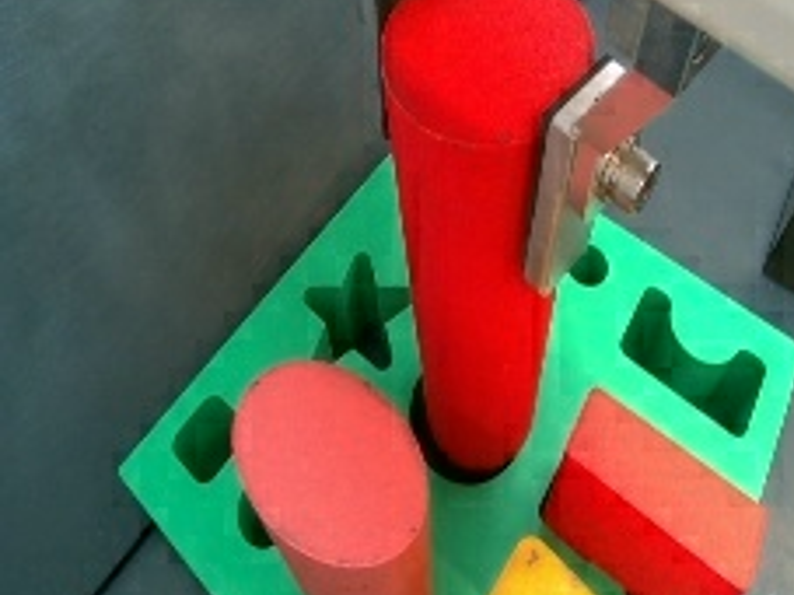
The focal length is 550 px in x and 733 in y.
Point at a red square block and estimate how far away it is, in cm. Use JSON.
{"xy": [687, 544], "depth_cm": 17.3}
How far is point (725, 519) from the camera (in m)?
0.176
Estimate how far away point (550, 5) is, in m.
0.132
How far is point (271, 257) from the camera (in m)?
0.315
